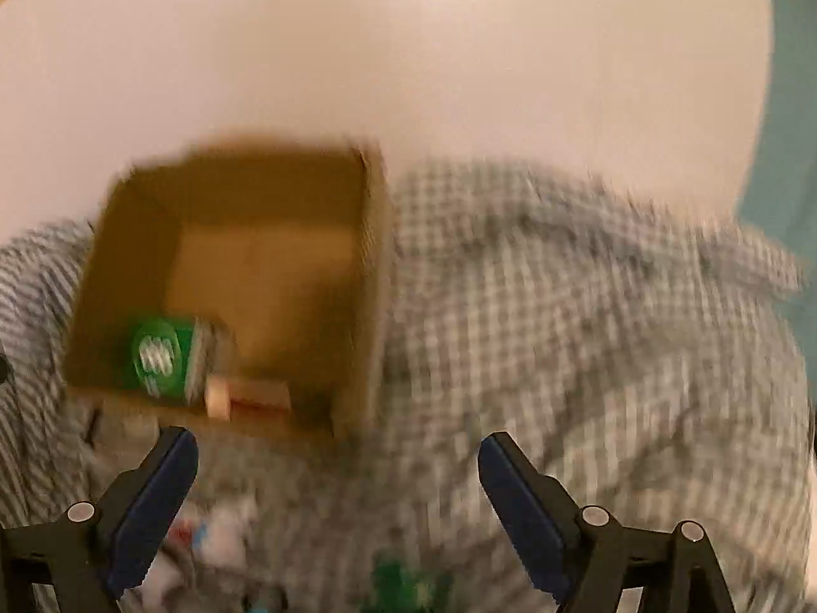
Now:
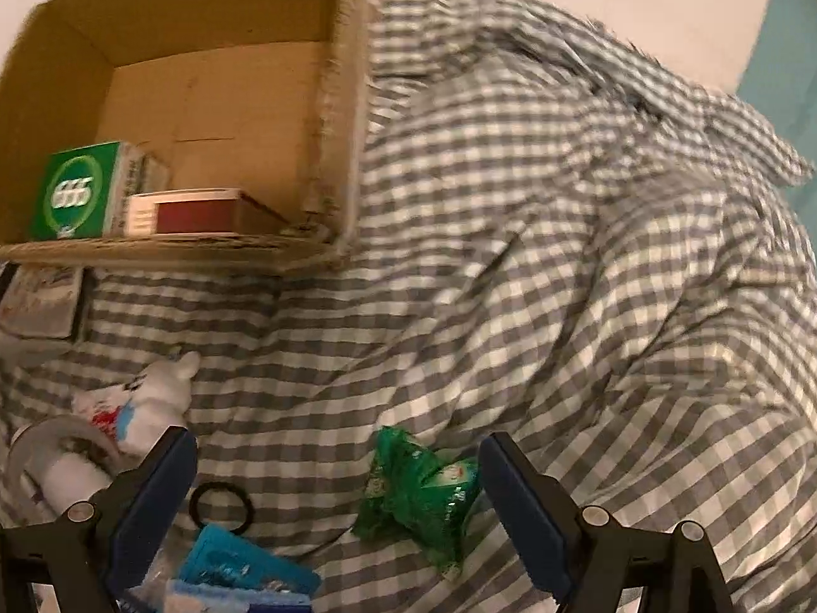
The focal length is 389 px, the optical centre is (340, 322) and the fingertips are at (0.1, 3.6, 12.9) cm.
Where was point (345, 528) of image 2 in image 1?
out of view
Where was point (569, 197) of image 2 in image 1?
[554, 367]
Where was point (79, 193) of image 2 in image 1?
[164, 364]
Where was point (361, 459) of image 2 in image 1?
[366, 580]
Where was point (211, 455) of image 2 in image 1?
[262, 569]
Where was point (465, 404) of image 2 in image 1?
[444, 539]
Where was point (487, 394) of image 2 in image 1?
[462, 532]
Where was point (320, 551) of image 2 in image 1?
out of view
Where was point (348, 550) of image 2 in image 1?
out of view
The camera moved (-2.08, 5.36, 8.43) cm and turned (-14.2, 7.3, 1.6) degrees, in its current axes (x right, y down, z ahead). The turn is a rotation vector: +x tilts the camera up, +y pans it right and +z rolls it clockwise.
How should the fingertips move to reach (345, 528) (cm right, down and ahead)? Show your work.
Match in image 1: out of view, so can't triangulate
Depth ≈ 20.1 cm
Right of the camera ≈ 0.3 cm
Down from the camera ≈ 11.8 cm
Offset = (right, down, depth) − fingertips = (0.3, 11.8, 20.1) − (0.1, 3.6, 12.9) = (0.2, 8.2, 7.2) cm
Would the fingertips close on that exact spot? no
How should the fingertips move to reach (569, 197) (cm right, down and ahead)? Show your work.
Match in image 1: (554, 367)
Lens distortion: too large to triangulate
Depth ≈ 25.7 cm
Right of the camera ≈ 18.1 cm
Down from the camera ≈ -9.9 cm
Offset = (right, down, depth) − fingertips = (18.1, -9.9, 25.7) − (0.1, 3.6, 12.9) = (18.0, -13.5, 12.8) cm
Would the fingertips close on that exact spot? no
